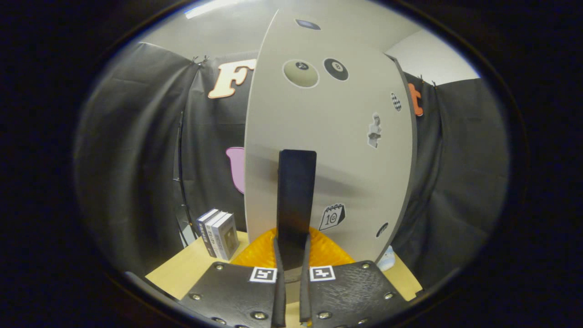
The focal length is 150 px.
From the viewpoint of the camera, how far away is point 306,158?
0.099 meters

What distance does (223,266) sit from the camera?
0.196 ft

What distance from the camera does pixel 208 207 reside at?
0.600m

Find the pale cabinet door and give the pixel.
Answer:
(328, 136)

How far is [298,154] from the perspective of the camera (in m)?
0.098

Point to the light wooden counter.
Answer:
(182, 273)

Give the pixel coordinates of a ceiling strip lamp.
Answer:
(210, 7)

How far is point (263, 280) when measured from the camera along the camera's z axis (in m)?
0.053
